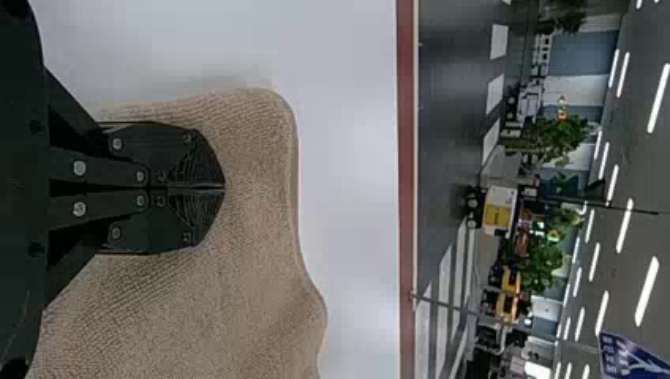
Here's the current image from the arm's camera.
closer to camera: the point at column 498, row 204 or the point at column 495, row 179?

point at column 498, row 204

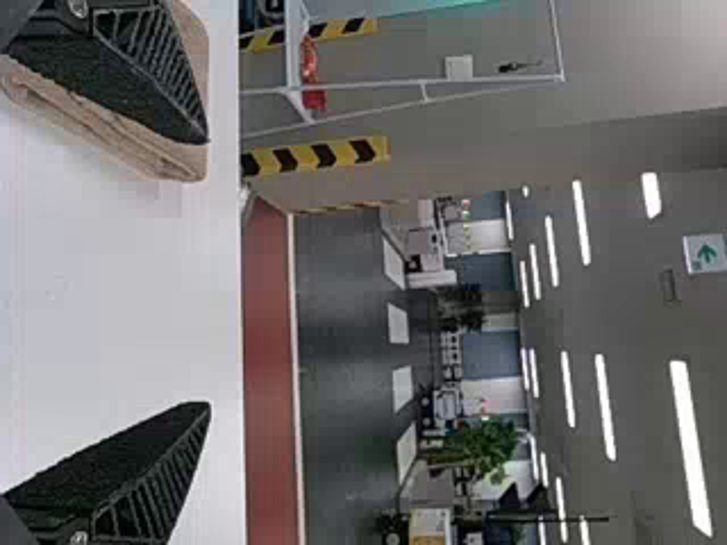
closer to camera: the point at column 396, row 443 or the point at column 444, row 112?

point at column 444, row 112

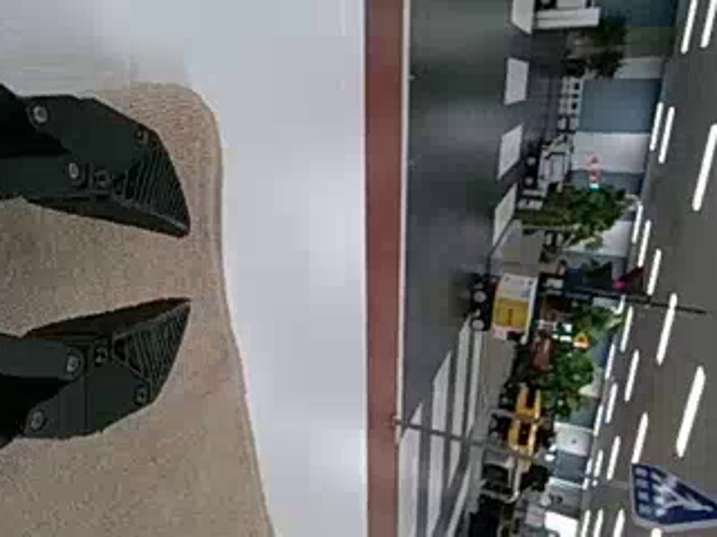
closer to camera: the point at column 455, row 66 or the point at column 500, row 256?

point at column 455, row 66

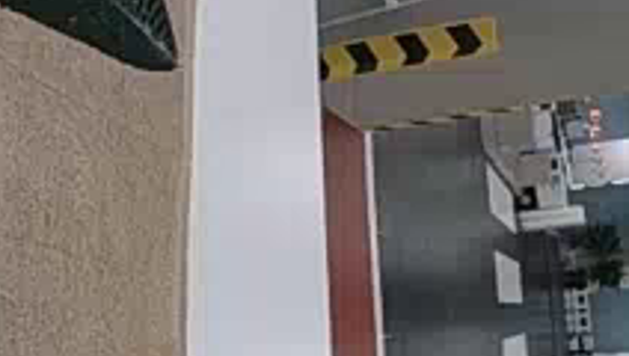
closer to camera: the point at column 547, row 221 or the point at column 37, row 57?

point at column 37, row 57

